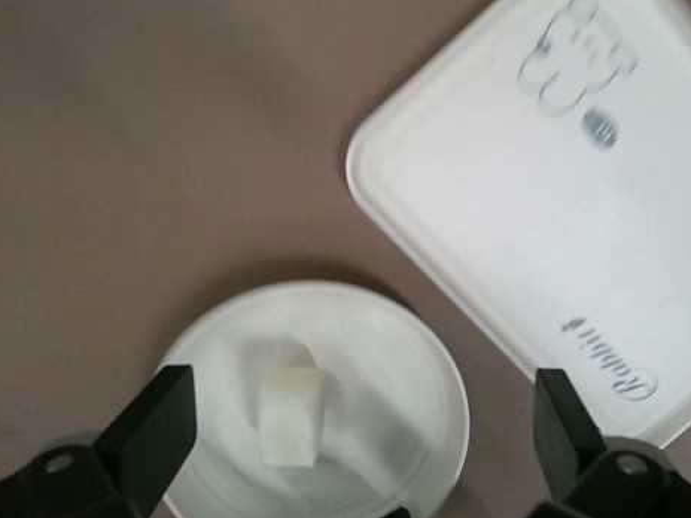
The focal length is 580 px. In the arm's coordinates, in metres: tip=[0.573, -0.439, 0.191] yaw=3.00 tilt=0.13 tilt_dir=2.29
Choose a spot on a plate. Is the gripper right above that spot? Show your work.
Plate: at (393, 444)
Where the gripper would land: (351, 228)
Offset right in the image ≈ 0.024 m
Offset up in the image ≈ -0.151 m
Image right, in the arm's axes = (cos(yaw), sin(yaw)) = (cos(3.00), sin(3.00)) = (-0.990, 0.141)
Image up, in the arm's axes = (-sin(yaw), cos(yaw)) = (-0.141, -0.990)
Move = offset right * image right + offset up * image up = 0.024 * (-0.990, 0.141) + (-0.151) * (-0.141, -0.990) = (-0.002, 0.153) m
New position = tip + move = (0.573, -0.439) + (-0.002, 0.153) = (0.571, -0.286) m
Distance to move = sqrt((-0.002)^2 + 0.153^2) = 0.153 m
Lined up (within 0.02 m)? 0.153 >= 0.02, so no
